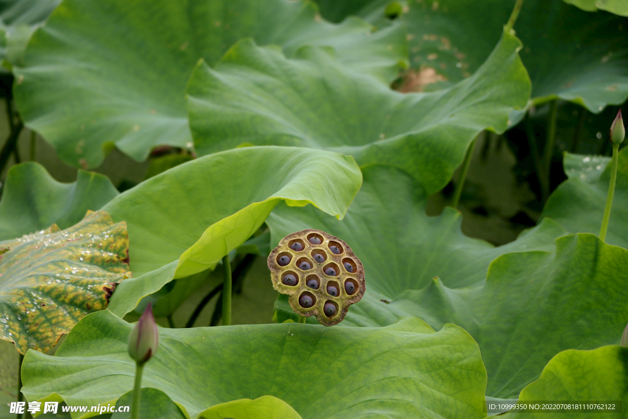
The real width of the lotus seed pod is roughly 10.1 centimetres.
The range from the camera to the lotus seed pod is 84.7 centimetres.
